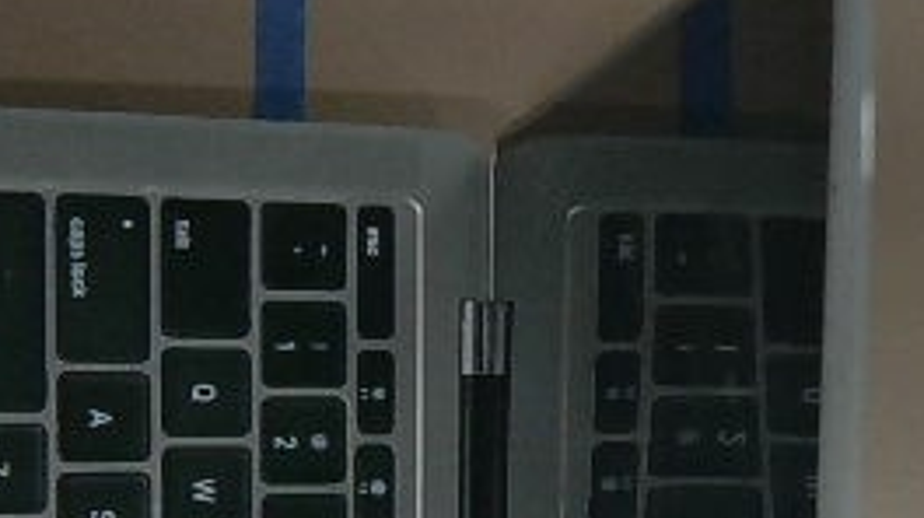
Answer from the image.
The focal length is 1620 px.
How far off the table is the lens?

The lens's height over the table is 13.5 in.

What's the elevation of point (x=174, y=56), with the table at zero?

Measured up from the table, point (x=174, y=56) is at 0.0 in.

